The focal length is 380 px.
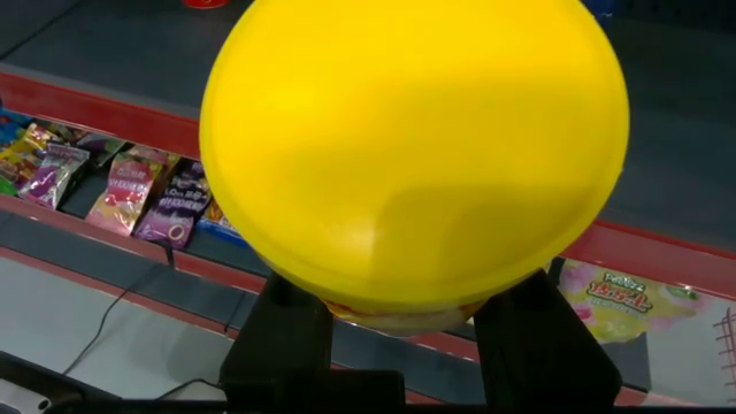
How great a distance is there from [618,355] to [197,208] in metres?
0.816

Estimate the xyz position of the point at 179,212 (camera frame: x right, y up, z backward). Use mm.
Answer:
(-375, -3, -763)

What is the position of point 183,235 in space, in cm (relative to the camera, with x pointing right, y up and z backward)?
(-35.6, -4.8, -73.9)

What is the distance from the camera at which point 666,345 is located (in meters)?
0.652

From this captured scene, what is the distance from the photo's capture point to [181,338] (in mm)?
1134

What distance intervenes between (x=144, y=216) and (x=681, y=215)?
33.59 inches

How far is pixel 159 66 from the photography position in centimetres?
38.7

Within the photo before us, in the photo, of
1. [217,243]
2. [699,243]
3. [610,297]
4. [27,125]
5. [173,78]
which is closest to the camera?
[699,243]

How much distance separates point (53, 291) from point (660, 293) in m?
1.570

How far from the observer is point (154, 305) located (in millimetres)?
1095

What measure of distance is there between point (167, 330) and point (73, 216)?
507mm

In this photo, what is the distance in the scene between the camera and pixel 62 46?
40.9cm

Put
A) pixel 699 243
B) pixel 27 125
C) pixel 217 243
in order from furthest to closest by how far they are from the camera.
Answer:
pixel 27 125, pixel 217 243, pixel 699 243

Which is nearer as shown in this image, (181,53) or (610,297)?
(181,53)

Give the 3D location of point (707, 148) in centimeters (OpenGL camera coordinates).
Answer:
(29.7, 5.4, -32.5)

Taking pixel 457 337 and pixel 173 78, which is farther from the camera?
pixel 457 337

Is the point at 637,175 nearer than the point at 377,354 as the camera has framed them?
Yes

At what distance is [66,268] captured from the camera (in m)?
1.135

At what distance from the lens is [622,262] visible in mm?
299

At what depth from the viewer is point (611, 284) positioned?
547 mm

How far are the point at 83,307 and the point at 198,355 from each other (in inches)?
16.48

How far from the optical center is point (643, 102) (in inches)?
14.03

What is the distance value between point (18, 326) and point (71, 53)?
3.910ft
